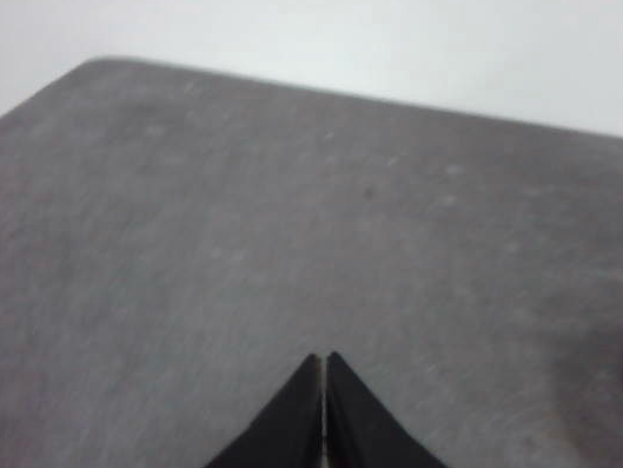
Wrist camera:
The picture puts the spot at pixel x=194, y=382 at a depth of 27.6cm.
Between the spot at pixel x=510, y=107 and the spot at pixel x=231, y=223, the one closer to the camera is the spot at pixel x=231, y=223.
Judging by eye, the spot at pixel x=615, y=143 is 70.9cm from the camera.
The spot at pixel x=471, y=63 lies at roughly 68.6cm from the camera.
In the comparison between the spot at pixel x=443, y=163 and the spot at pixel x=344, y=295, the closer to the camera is the spot at pixel x=344, y=295.
